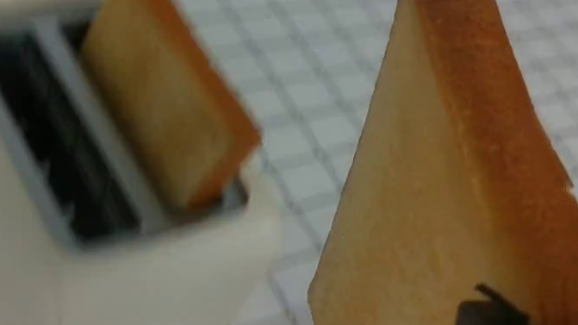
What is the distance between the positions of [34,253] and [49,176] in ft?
0.131

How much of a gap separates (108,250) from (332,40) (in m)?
0.411

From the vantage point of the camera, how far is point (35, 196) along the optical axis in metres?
0.303

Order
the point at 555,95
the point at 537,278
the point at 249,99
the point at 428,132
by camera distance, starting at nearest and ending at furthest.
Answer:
the point at 537,278, the point at 428,132, the point at 249,99, the point at 555,95

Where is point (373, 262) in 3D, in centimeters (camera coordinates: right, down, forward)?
(1.8, 2.2, 17.2)

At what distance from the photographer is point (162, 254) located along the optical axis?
305 mm

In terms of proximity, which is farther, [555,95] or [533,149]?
[555,95]

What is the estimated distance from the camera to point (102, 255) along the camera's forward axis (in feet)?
0.973

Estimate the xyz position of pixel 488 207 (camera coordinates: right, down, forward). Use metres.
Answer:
(0.029, 0.007, 0.117)

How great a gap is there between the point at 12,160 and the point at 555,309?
25.1 centimetres

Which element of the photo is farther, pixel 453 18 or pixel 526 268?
pixel 453 18

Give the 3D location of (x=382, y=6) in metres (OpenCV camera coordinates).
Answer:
(0.085, -0.144, 0.725)

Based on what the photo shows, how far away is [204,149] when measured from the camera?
31.2 cm

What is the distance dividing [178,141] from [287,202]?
234 mm

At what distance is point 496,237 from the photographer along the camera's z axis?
11.5cm

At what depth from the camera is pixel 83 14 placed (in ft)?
1.211

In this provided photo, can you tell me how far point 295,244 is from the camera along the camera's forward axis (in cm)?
53.0

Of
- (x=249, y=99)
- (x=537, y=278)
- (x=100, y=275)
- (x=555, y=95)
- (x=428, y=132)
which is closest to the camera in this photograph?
(x=537, y=278)

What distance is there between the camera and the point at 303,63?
64.2 centimetres

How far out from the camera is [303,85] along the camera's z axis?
62.6 centimetres

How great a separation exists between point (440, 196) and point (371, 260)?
0.043 metres

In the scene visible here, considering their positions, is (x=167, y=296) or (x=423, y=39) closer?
(x=423, y=39)
